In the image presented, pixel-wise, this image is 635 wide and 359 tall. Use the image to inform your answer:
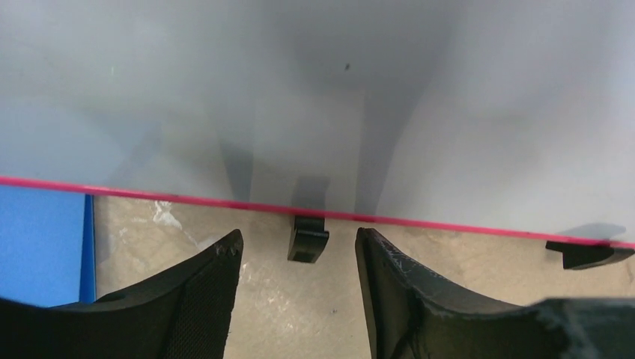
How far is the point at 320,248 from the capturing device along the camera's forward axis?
133 millimetres

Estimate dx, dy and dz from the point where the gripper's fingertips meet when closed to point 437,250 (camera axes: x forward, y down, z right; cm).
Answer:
(3.6, 1.4, 7.4)

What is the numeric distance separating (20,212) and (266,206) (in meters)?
0.103

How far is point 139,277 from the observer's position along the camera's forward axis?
0.158 metres

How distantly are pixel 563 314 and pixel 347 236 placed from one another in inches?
5.52

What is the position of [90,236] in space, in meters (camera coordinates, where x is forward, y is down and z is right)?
(0.147, 0.025, -0.107)

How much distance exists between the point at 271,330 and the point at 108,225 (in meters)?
0.099

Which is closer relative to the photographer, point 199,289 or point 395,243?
point 199,289

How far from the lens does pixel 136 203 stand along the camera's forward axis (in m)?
0.151

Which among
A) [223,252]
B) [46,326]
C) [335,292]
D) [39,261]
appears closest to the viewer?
[46,326]

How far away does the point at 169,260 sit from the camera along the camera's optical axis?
159mm

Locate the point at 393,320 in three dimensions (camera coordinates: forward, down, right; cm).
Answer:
(8.5, 3.7, 1.9)

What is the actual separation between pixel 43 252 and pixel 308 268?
119 mm

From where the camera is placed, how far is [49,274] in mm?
138

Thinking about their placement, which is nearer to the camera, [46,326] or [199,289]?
[46,326]

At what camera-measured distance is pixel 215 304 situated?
0.100 meters

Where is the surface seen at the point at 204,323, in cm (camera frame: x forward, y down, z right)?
(9.2, 4.1, -3.4)

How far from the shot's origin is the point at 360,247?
0.497 feet

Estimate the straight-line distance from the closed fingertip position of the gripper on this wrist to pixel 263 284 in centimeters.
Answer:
4.3

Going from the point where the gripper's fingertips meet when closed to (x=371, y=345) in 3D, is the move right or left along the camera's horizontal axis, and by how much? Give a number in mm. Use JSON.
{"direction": "right", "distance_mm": 26}

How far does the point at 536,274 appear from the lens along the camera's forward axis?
0.200m

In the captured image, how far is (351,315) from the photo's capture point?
0.183m

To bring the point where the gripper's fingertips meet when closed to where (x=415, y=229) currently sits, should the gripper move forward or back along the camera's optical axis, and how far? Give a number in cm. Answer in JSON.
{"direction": "forward", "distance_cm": 3.0}

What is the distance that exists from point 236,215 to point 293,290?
0.051 metres

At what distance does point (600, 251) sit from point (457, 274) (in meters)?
0.072

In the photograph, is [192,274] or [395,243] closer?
[192,274]

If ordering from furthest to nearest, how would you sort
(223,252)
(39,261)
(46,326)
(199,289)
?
(39,261), (223,252), (199,289), (46,326)
